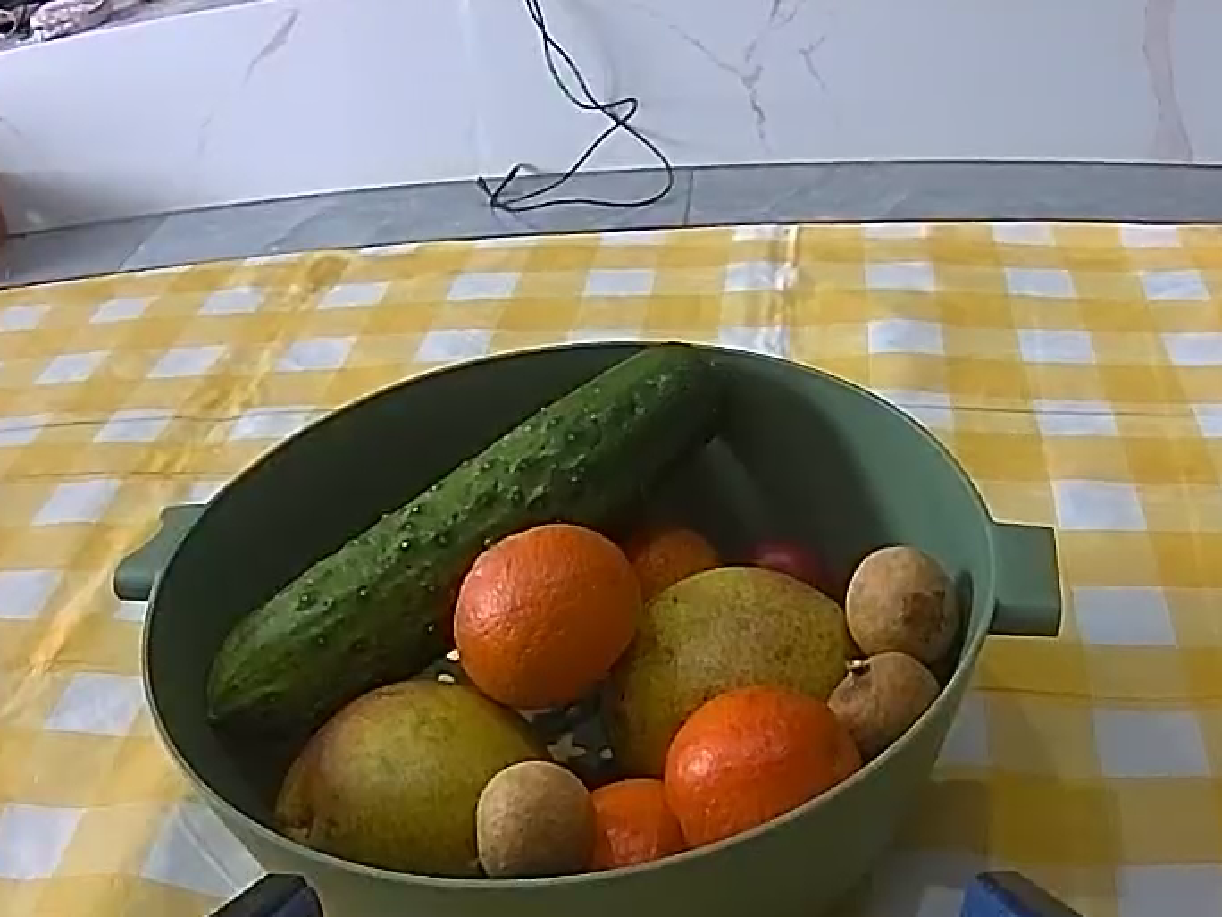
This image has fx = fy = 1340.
- Swinging the camera right or left would put the green bowl located at column 815, row 462 farther from the centre of view. Which is it?
- left
- Relative to the cucumber, is steering to the right a move away from or toward it?
- away from
- If the robot shifts sideways to the camera's left, does it go toward or away from the cucumber?
- toward
